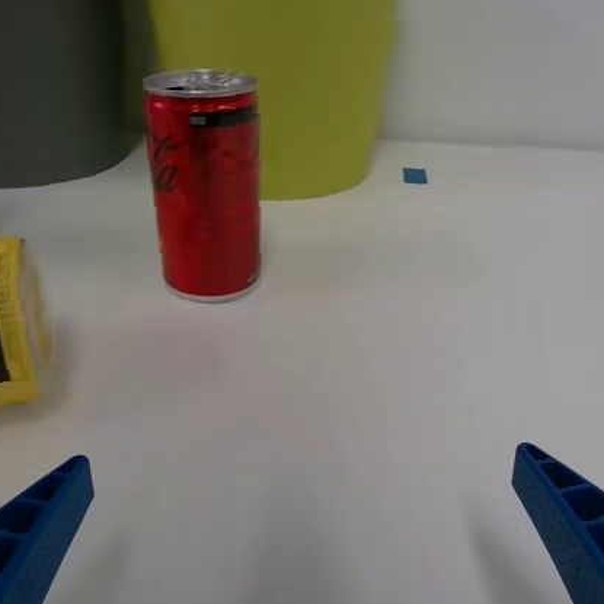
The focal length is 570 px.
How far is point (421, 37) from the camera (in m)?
0.51
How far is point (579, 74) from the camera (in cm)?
51.9
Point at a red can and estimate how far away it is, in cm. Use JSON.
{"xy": [203, 143], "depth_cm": 24.7}
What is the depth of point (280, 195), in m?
0.41
